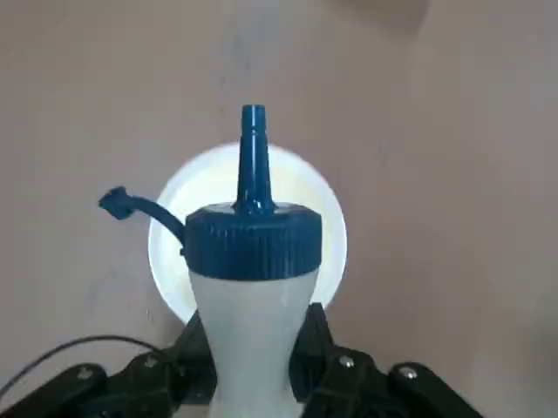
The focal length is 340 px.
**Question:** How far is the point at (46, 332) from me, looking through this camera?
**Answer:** 11.1 inches

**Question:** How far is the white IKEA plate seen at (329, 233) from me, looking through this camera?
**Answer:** 13.1 inches

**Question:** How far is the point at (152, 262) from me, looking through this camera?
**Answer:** 11.2 inches

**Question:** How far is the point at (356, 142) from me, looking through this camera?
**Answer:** 14.6 inches

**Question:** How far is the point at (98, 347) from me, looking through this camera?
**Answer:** 11.4 inches

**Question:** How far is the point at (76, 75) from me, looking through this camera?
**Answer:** 12.1 inches

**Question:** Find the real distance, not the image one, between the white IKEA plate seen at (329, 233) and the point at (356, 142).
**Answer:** 4.4 inches

